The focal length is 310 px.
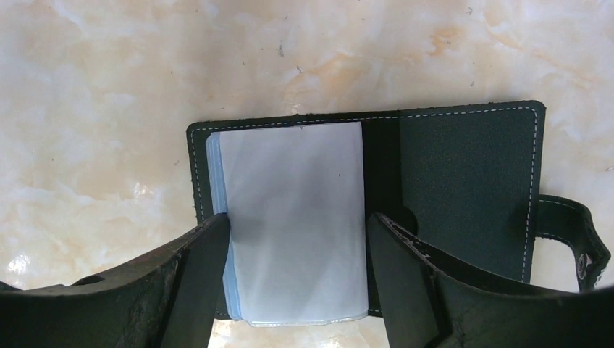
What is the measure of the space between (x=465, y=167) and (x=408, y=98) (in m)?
0.039

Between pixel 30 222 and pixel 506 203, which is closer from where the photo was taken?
pixel 506 203

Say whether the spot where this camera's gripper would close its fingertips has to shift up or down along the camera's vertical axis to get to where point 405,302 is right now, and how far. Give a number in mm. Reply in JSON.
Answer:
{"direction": "down", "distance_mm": 18}

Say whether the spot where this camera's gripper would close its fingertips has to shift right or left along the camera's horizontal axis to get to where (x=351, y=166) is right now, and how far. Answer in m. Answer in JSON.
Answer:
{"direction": "right", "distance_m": 0.023}

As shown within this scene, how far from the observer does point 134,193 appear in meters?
0.162

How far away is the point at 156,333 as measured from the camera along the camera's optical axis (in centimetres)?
7.4

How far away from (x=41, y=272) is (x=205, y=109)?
0.137 meters

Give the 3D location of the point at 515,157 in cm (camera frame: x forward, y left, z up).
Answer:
(12.7, -8.5, 0.8)

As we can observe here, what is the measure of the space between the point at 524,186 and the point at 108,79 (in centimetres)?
19.5

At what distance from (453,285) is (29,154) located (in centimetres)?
20.4

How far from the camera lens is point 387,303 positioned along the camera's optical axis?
0.379 ft

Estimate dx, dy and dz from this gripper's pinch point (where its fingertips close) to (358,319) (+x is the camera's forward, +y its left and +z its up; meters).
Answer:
(0.008, -0.030, -0.051)

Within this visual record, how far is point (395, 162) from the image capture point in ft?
0.447

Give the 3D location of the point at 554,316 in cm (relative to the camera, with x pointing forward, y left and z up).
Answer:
(4.3, -3.4, -1.9)

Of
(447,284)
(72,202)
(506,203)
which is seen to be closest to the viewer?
(447,284)

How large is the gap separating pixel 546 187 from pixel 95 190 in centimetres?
22.5

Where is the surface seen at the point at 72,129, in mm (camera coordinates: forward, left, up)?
(157, 120, 24)

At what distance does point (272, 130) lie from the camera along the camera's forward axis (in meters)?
0.135

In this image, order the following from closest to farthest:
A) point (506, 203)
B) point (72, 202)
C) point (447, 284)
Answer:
1. point (447, 284)
2. point (506, 203)
3. point (72, 202)

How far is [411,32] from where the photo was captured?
13.7 cm

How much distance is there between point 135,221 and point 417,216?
0.469 feet

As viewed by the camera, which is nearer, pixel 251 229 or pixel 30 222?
pixel 251 229

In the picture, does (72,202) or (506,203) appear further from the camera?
(72,202)

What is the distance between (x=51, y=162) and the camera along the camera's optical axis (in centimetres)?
16.2

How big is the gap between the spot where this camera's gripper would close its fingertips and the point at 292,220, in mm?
6

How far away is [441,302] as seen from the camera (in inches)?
2.81

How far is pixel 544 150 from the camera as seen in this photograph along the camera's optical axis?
0.469 feet
